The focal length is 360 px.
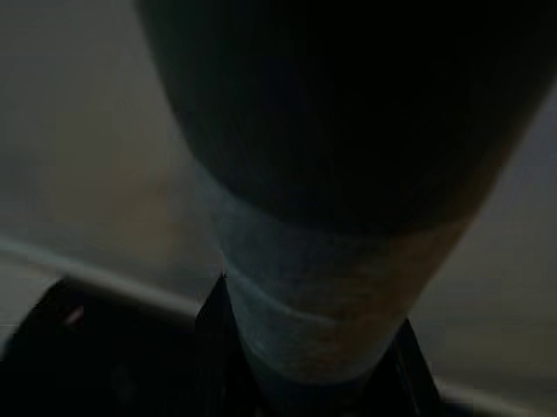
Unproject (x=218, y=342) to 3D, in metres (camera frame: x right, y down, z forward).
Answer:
(-0.011, 0.024, 0.061)

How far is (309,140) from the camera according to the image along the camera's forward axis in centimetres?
3.7

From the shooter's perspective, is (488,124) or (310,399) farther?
(310,399)

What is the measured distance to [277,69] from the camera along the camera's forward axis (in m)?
0.04

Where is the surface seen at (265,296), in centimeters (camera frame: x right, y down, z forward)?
(-0.2, 1.3, 5.2)

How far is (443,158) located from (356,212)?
0.01m

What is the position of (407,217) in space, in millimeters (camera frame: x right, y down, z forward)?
(15, 1, 41)

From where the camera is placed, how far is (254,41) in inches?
1.37

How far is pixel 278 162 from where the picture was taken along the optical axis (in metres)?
0.04

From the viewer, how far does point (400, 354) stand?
63 millimetres

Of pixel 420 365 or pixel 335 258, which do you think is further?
pixel 420 365

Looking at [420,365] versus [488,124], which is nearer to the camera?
[488,124]

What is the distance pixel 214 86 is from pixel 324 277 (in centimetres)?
2.7

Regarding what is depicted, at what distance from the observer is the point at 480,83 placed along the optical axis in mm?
35

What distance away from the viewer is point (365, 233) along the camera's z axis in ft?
0.14

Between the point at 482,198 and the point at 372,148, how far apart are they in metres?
0.02

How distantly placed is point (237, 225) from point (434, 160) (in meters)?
0.03

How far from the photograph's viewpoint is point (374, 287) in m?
0.05

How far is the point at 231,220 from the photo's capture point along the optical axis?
4.8cm
